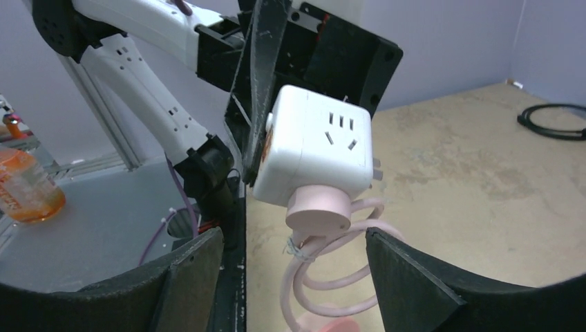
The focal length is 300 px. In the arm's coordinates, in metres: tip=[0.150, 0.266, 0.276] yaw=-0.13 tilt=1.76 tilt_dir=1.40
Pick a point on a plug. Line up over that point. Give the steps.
Plug: pixel (316, 159)
Where the gripper would land: below the image
Offset right in the image: about 0.015 m
Offset up in the image: about 0.022 m
Image right, in the arm's axes = (cos(yaw), sin(yaw)) = (cos(-0.13), sin(-0.13)) = (0.992, -0.130)
Image up, in the arm's axes = (-sin(yaw), cos(yaw)) = (0.130, 0.992)
Move = offset right * image right + offset up * image up = 0.015 * (0.992, -0.130) + 0.022 * (0.130, 0.992) = (0.018, 0.020) m
New position = tip + move = (0.150, 0.266) + (0.018, 0.020) = (0.168, 0.286) m
Length of the move = sqrt(0.018^2 + 0.020^2) = 0.027 m
Lined up before the move (within 0.02 m)? 0.027 >= 0.02, so no
